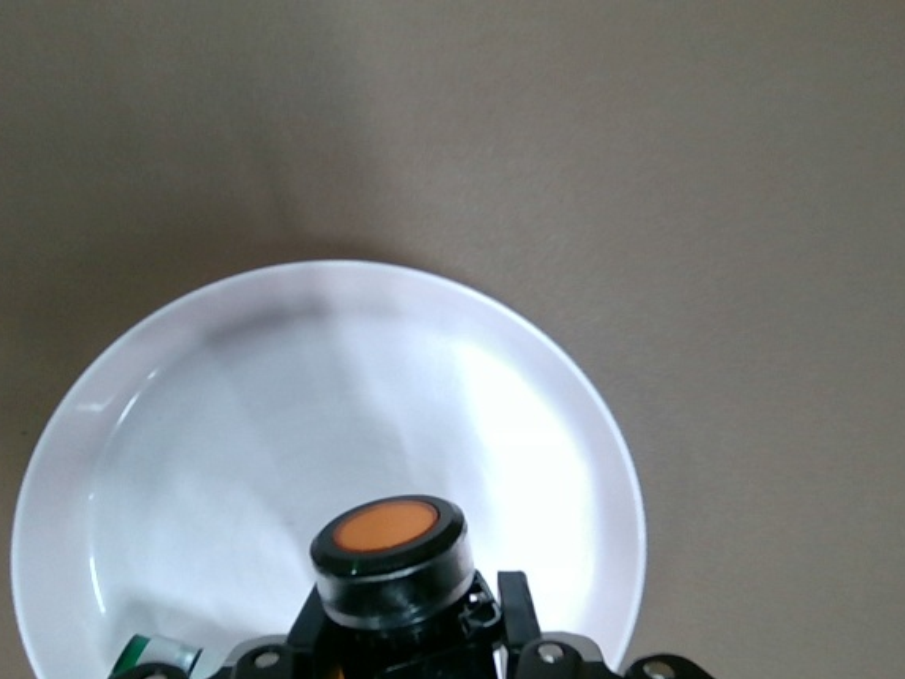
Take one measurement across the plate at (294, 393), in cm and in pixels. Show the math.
Physical size ≈ 17.3 cm
Edges: (19, 498), (626, 449)
Size in pixels = √((626 − 19)² + (498 − 449)²) = 609 px
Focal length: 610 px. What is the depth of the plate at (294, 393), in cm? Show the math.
Depth = focal length × physical size ÷ size in pixels = 610 × 17.3 ÷ 609 = 17.3 cm
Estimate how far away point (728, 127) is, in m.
0.191
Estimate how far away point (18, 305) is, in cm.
17.4
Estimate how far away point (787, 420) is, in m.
0.211
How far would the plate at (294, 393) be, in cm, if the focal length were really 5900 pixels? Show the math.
Depth = focal length × physical size ÷ size in pixels = 5900 × 17.3 ÷ 609 = 167.6 cm
